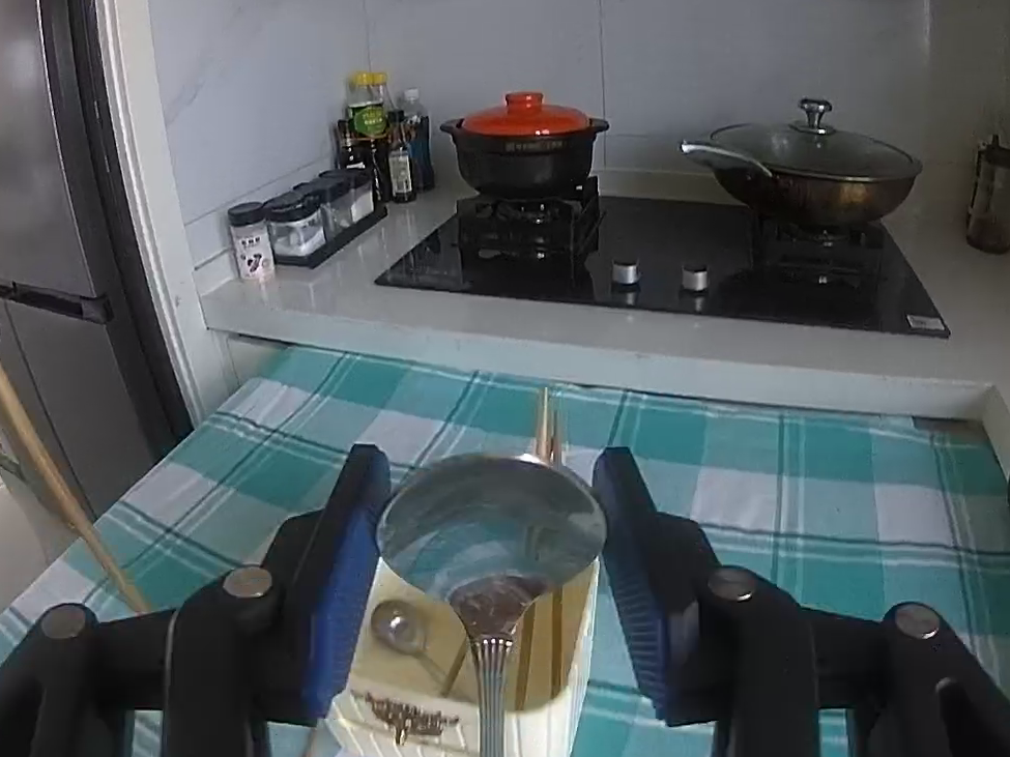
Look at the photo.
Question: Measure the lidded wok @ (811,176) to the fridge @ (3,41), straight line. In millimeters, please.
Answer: 1195 millimetres

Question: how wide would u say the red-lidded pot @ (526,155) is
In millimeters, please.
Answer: 203 millimetres

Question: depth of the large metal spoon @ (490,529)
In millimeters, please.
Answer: 112 millimetres

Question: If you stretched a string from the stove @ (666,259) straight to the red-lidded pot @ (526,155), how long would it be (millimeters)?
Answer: 242 millimetres

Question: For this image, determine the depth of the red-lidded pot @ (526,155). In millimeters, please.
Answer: 867 millimetres

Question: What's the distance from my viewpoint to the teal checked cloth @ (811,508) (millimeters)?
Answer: 493 millimetres

